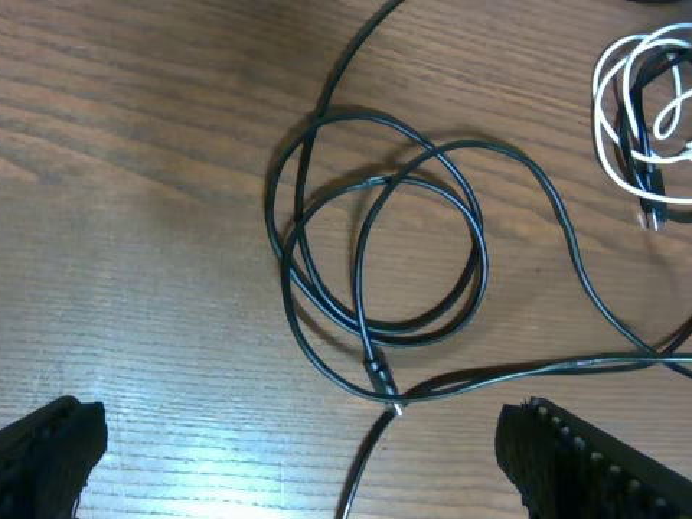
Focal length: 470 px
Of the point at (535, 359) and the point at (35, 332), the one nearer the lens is the point at (35, 332).
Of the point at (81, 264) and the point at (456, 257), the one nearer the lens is the point at (81, 264).
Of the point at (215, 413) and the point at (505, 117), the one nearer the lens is the point at (215, 413).
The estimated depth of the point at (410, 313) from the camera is 28.0 cm.
